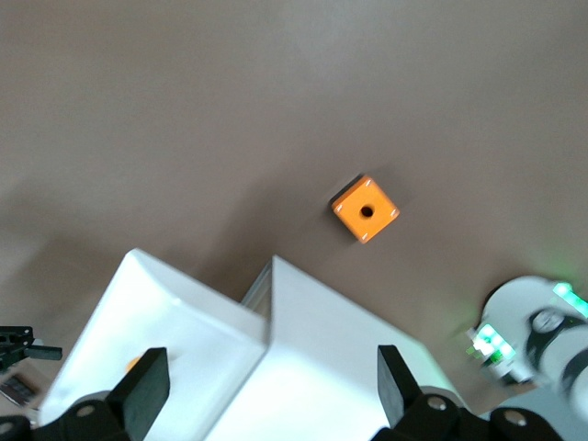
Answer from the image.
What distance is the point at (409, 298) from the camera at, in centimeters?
Approximately 67.4 centimeters.
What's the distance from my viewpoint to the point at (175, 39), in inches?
The point at (175, 39) sits about 21.1 inches away.
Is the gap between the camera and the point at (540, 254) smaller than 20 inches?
Nope.
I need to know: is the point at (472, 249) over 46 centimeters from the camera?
Yep.
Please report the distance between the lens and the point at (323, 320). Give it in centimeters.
Maybe 50.0 centimeters.
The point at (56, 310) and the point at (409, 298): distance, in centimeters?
Around 66.4 centimeters, point to point.
